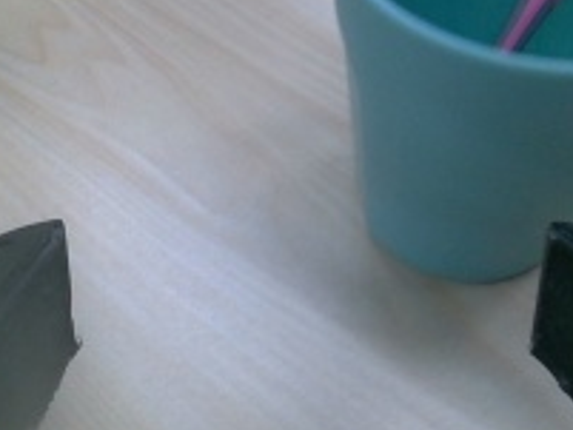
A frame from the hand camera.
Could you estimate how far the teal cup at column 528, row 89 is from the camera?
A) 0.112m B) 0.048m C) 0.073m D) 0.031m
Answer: A)
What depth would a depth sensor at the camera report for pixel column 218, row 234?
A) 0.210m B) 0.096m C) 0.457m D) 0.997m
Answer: A)
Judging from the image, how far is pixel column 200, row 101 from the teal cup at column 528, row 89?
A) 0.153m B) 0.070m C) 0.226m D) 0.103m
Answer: A)
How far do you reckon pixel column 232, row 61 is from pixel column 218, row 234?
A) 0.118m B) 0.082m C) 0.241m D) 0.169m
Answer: B)
